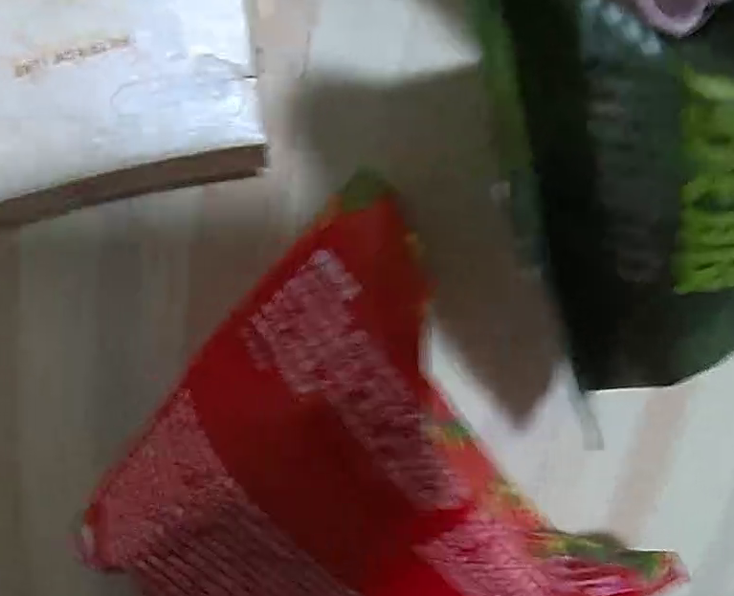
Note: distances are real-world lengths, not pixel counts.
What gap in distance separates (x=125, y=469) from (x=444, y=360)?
0.056 metres

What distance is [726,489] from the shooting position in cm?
11.5

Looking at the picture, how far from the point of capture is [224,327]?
0.278 ft

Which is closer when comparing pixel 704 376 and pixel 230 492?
pixel 230 492

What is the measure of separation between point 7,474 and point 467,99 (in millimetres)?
102

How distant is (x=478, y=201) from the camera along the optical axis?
9.5 cm

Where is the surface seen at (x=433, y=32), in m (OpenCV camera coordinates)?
(0.011, -0.045, 0.091)

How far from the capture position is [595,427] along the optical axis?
106 mm

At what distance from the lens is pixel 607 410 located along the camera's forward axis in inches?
4.15

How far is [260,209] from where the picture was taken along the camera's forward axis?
90mm

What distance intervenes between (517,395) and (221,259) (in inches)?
2.19

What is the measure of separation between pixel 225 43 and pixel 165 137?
1.6 centimetres

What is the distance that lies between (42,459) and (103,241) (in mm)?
40

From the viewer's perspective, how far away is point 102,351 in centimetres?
8.9

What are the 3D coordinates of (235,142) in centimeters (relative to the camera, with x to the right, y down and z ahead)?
(-1.8, -2.2, 7.8)

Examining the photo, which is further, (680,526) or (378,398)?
(680,526)

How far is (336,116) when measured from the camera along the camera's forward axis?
0.297 ft

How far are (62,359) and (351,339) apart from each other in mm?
48

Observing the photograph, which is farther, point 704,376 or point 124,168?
point 704,376

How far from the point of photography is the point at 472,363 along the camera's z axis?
99 mm

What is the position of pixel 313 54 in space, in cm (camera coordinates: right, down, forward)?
(-0.8, -4.0, 8.8)
